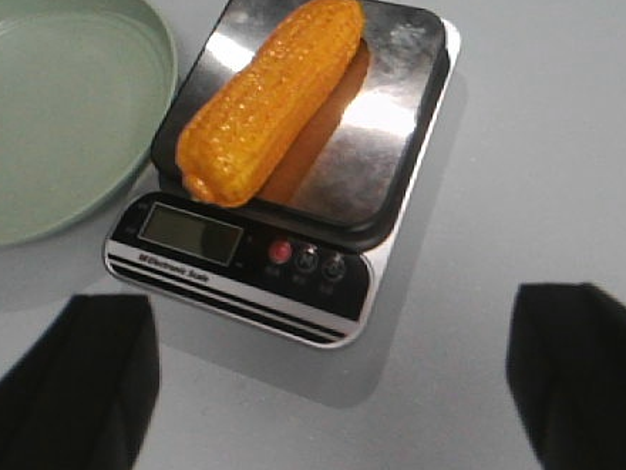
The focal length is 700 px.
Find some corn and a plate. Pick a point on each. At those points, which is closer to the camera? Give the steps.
Corn: pixel (234, 143), depth ≈ 32.6 cm
Plate: pixel (23, 116), depth ≈ 44.5 cm
Compare the depths: 32.6 < 44.5
Closer: corn
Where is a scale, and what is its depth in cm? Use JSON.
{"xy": [290, 264], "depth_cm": 34.5}
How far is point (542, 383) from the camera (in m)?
0.10
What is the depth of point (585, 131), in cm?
38.1
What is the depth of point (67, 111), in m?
0.44
